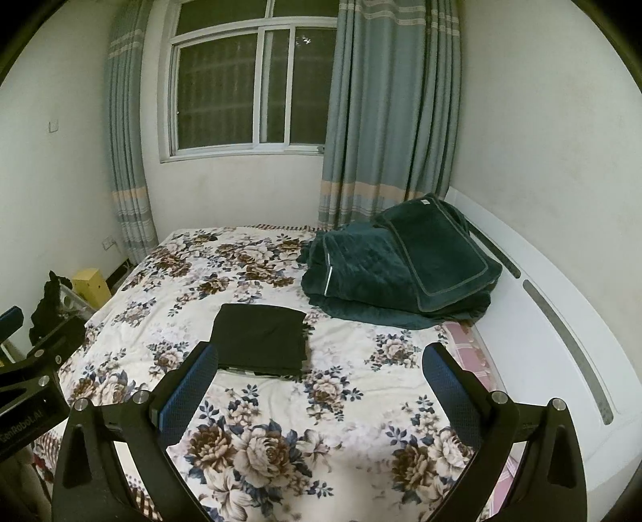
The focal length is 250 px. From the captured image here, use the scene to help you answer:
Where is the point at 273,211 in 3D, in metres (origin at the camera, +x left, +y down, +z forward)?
(0.334, -0.465, 1.794)

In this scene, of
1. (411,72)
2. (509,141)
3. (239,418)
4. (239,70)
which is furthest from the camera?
(239,70)

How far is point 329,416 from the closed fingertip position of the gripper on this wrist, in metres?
0.667

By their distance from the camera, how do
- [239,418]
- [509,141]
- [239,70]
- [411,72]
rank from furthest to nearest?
[239,70]
[411,72]
[509,141]
[239,418]

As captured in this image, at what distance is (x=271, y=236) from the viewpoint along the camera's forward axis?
59.33 inches

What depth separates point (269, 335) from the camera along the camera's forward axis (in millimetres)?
793

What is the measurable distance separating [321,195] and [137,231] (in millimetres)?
1678

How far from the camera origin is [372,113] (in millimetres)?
1326

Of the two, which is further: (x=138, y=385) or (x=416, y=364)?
(x=416, y=364)

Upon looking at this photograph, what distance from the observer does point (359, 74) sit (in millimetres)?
1164

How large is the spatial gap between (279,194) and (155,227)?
125.9cm

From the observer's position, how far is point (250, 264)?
4.161 feet

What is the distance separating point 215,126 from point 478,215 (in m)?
1.983

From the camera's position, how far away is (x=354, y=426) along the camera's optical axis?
0.633 meters

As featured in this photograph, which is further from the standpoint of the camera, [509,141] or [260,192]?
[260,192]

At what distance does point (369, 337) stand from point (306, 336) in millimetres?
247

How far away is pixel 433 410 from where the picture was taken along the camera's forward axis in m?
0.665

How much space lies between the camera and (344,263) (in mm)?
1037

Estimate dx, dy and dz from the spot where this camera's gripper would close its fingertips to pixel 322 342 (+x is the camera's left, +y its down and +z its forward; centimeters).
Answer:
(-1.7, 22.6, 78.1)

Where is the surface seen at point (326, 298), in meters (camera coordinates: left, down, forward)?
(-0.036, 0.105, 1.031)

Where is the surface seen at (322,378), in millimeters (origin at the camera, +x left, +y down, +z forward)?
(-16, 355, 780)

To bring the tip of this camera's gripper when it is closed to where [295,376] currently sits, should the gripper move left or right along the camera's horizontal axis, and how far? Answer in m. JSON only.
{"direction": "left", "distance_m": 0.072}

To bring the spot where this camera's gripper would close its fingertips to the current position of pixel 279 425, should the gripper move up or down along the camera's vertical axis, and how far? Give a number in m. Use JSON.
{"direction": "down", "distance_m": 0.415}

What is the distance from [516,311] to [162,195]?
2528mm

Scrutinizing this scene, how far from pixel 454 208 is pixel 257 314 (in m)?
1.188

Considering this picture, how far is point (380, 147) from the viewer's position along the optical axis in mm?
1438
